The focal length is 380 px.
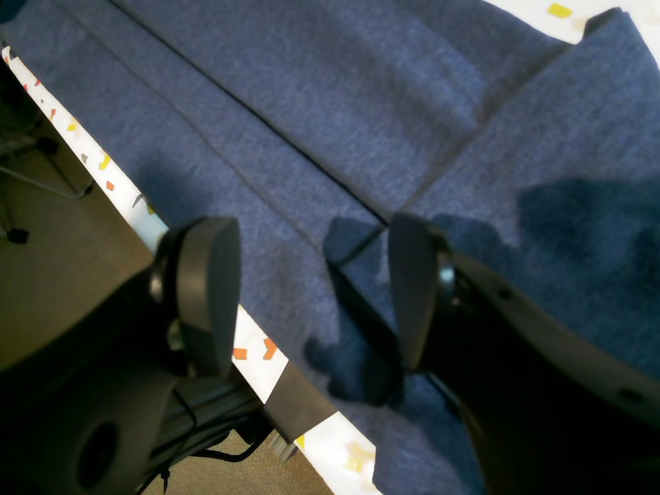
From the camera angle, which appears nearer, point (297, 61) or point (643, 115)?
point (643, 115)

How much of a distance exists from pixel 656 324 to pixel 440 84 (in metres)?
0.13

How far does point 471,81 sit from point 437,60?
2.0cm

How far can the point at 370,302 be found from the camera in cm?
18.3

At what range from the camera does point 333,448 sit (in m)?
0.19

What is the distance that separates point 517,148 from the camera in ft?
0.55

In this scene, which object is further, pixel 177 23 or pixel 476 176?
pixel 177 23

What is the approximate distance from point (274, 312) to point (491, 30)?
175 mm

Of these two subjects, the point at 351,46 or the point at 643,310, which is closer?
the point at 643,310

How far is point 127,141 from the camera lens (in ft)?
0.81

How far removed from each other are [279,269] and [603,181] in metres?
0.15

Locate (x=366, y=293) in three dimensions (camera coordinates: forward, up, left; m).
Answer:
(0.184, -0.022, -0.017)

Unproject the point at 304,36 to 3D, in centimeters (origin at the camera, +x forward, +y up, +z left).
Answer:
(21.5, 12.1, 1.5)

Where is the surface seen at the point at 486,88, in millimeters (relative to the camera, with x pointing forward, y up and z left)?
(181, 75, -73)

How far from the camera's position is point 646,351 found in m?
0.14

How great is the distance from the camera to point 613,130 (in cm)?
15.6

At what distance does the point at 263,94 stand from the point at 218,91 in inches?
1.34

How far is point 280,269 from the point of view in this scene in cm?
20.0

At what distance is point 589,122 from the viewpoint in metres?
0.16

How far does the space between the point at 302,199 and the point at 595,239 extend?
13.0 centimetres

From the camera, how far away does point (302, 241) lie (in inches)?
7.84
